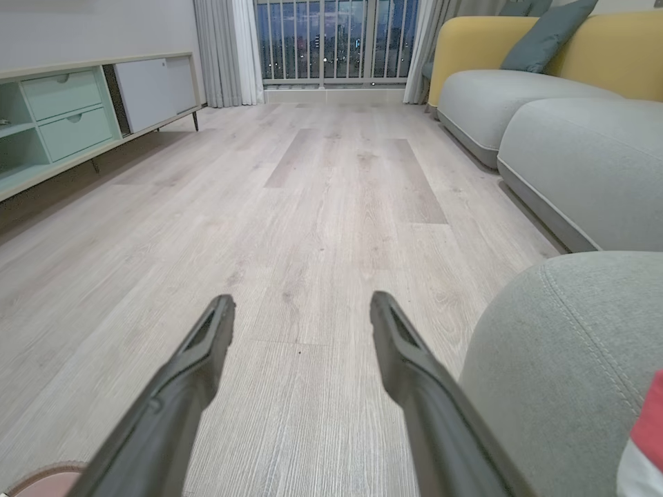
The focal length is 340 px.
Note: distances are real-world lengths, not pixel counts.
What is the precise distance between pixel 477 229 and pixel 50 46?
209.3 cm

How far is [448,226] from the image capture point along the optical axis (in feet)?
4.111

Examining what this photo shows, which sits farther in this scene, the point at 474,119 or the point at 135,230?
the point at 474,119

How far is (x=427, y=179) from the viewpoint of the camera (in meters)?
1.662

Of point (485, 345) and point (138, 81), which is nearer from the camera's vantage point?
point (485, 345)

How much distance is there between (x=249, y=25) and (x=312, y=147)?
6.430ft

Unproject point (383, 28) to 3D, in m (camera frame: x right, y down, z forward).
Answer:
(0.538, -2.279, 3.608)

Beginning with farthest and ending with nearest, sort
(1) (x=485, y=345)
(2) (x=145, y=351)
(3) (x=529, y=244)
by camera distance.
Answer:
(3) (x=529, y=244), (2) (x=145, y=351), (1) (x=485, y=345)

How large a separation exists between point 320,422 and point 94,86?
1.678 meters

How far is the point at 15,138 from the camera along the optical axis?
3.887 ft

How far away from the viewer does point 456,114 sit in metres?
2.118

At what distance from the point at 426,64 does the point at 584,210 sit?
2939mm

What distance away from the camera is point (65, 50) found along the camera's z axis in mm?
1608

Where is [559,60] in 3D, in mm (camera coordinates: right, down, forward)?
(1380, -1142, 2180)

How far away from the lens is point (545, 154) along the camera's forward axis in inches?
46.87

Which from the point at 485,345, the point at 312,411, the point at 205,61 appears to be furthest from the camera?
the point at 205,61

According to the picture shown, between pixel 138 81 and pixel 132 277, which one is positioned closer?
pixel 132 277

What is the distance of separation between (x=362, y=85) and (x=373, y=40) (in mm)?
450

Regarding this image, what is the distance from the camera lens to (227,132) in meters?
2.514

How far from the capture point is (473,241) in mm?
1164

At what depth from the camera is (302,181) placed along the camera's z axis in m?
1.645

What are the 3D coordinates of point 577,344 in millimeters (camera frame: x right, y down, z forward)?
(207, 81, 308)

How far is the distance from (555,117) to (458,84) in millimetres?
1171
